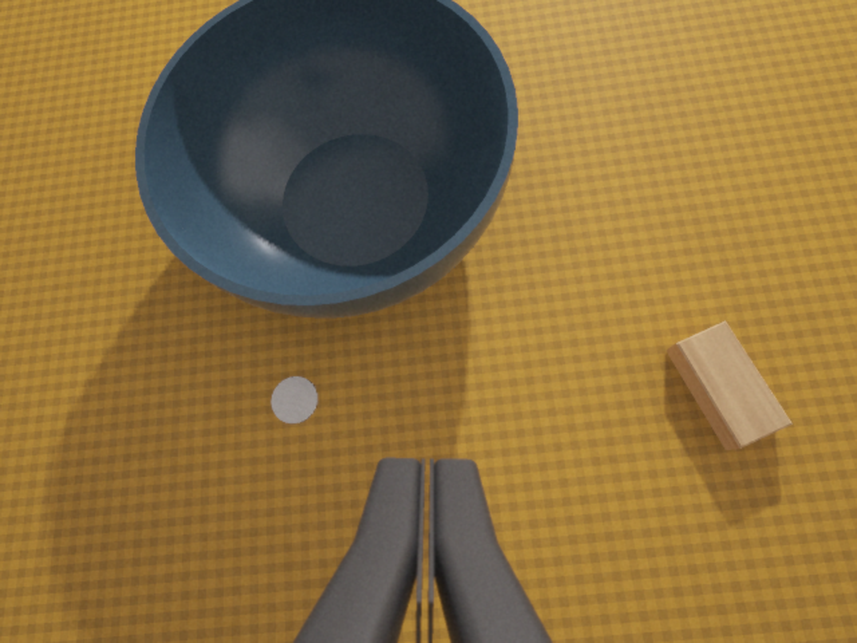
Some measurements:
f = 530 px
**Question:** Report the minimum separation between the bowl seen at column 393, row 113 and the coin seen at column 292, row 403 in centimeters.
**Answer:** 4 cm.

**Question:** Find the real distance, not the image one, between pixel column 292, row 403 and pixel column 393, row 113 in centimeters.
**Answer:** 17 cm.

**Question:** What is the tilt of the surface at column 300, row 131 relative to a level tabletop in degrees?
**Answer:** 33°.

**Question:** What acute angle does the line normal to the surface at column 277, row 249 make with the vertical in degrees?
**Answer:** 33°.

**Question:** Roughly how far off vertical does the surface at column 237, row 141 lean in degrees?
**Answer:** 41°.

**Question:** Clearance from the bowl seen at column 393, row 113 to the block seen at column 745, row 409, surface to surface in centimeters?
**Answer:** 10 cm.

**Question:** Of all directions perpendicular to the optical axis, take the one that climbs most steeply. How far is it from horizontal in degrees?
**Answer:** 17°.

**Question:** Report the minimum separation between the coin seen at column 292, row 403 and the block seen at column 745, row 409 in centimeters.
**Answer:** 17 cm.

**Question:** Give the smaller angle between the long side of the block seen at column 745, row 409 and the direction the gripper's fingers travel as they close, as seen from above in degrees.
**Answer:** 65°.

